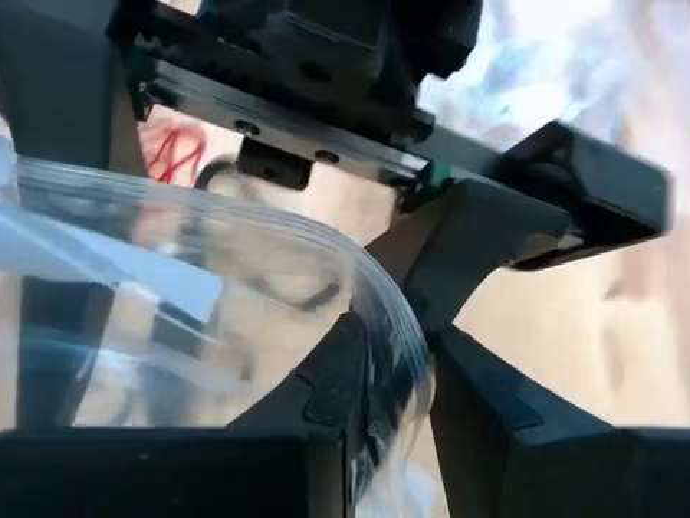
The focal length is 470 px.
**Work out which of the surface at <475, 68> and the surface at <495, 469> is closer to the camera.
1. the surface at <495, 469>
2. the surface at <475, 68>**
1.

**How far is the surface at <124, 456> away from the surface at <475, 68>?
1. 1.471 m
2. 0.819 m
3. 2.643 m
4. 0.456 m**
4.

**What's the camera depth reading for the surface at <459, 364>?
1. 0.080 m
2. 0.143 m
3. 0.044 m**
1.

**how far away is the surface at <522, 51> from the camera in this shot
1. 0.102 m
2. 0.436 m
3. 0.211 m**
2.

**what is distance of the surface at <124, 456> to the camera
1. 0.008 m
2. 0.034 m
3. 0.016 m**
2.

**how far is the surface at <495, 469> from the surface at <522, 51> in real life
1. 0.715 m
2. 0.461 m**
2.

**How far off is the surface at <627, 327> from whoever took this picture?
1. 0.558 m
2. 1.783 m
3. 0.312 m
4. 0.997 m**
3.

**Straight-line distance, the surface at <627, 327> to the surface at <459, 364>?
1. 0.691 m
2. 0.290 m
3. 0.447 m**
2.

